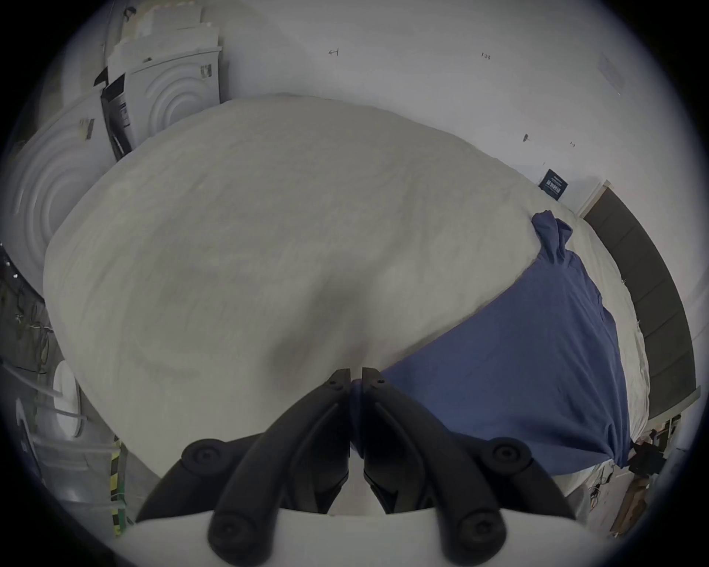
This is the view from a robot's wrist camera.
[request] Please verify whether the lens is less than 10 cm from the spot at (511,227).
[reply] nope
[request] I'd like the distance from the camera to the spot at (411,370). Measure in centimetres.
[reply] 15.5 cm
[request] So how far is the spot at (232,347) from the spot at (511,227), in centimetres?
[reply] 45.8 cm
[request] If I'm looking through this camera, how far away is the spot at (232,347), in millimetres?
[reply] 142 mm
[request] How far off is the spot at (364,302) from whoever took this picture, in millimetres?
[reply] 183 mm
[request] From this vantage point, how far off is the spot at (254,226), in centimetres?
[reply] 21.0 cm
